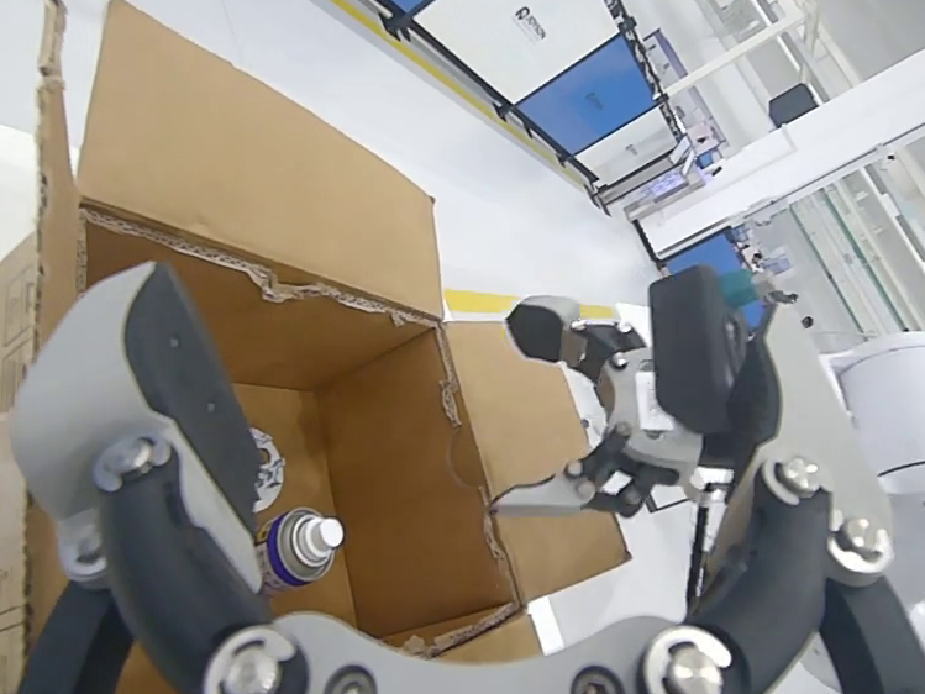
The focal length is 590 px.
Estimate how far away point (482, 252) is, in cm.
283.1
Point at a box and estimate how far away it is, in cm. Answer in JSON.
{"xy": [305, 251], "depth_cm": 38.8}
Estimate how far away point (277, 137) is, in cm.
39.0
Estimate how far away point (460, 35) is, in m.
3.35
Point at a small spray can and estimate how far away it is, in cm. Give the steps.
Pixel: (299, 545)
Opposite edges: (291, 510), (309, 582)
Size in pixels = sqrt((309 - 291)**2 + (582 - 510)**2) = 74 px
Actual size ~ 4.3 cm
Depth = focal length * actual size / size in pixels = 590 * 4.3 / 74 = 34.3 cm
